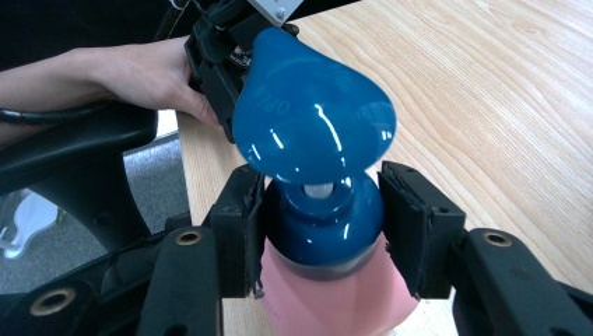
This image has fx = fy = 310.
- Report the depth value at the blue-capped pink bottle at (318, 210). (in centimetres) Just the number.
= 7.7
- How far off is pixel (70, 249) from the blue-capped pink bottle at (318, 210)? (in centimetres) Just the number.
= 124.2
- what is distance of pixel (230, 91) to the camera
(in centimetres) Just the number.
= 21.5
- Pixel (27, 171) further away than pixel (28, 206)? (Y/N)
= N.
- How much distance separates the camera from pixel (354, 234)? (in centimetres) Just the number.
= 8.1
- Let me check the distance from pixel (28, 206) to pixel (579, 235). (in centimetres) Just the number.
= 147.5
- how far is it pixel (27, 171) to pixel (230, 91)
(in centimetres) Just the number.
= 20.6
